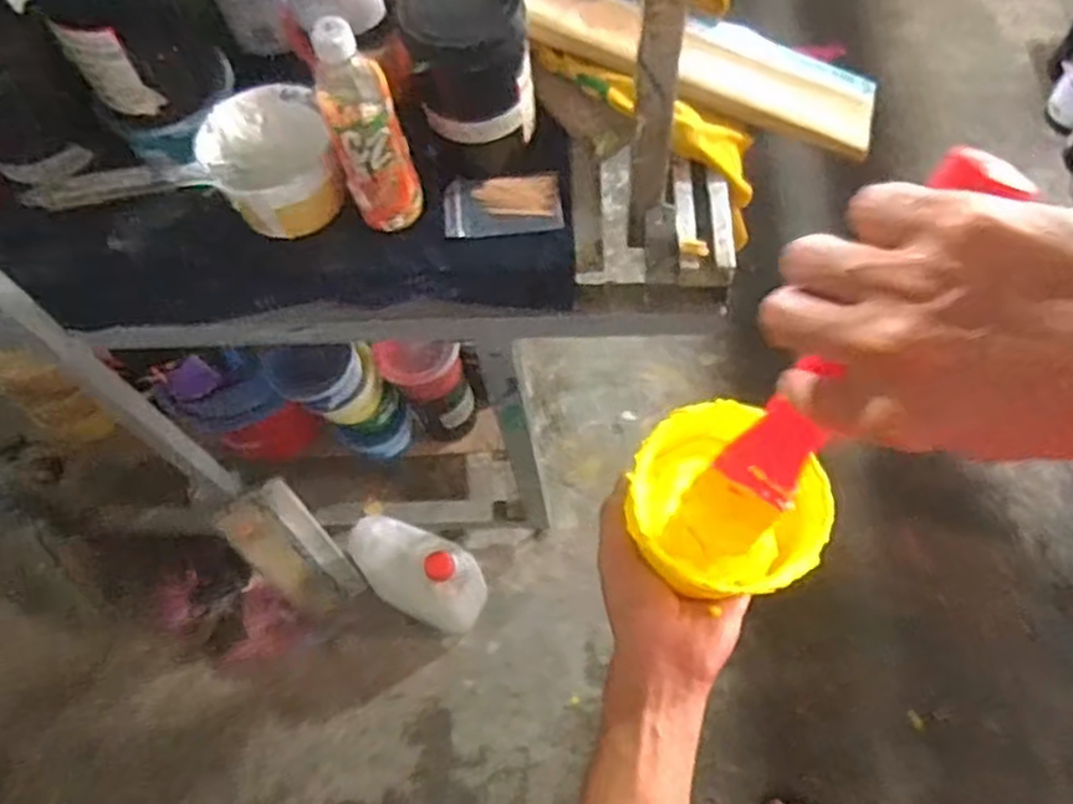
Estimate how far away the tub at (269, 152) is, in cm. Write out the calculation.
Opposite edges: (244, 90), (293, 240)
Physical size ≈ 15.2 cm
Size in the image = √((293 − 244)² + (240 − 90)²) = 158 px
Focal length ≈ 830 px
Depth = focal length × physical size ÷ size in the image = 830 × 15.2 ÷ 158 = 79.8 cm
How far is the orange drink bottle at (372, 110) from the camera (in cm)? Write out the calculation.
Opposite edges: (323, 16), (401, 231)
Physical size ≈ 20.2 cm
Size in the image = √((401 − 323)² + (231 − 16)²) = 229 px
Depth = focal length × physical size ÷ size in the image = 830 × 20.2 ÷ 229 = 73.2 cm
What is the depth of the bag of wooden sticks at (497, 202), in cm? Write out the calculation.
Opposite edges: (443, 210), (562, 203)
Physical size ≈ 11.9 cm
Size in the image = √((562 − 443)² + (210 − 203)²) = 119 px
Depth = focal length × physical size ÷ size in the image = 830 × 11.9 ÷ 119 = 83.0 cm
